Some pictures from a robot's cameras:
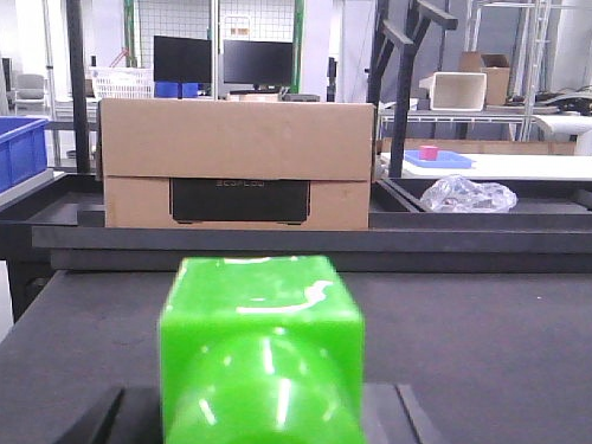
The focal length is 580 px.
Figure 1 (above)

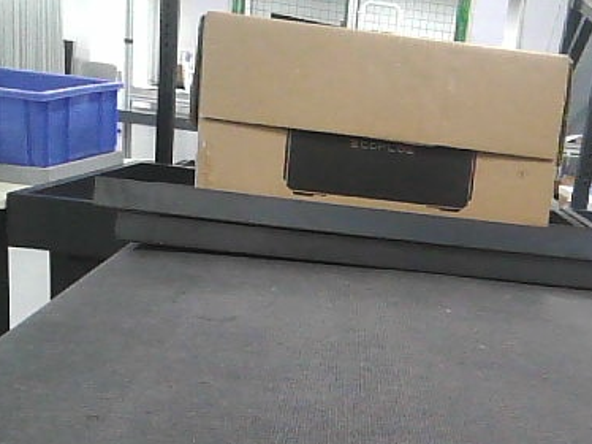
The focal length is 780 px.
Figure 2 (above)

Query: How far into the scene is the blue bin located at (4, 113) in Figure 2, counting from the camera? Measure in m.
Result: 1.369 metres
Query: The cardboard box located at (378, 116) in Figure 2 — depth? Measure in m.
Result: 0.942 metres
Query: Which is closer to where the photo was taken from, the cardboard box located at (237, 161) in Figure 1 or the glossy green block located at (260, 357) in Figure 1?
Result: the glossy green block
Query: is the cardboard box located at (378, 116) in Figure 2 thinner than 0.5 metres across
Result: yes
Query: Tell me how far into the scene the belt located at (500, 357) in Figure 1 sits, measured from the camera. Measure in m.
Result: 0.735 metres
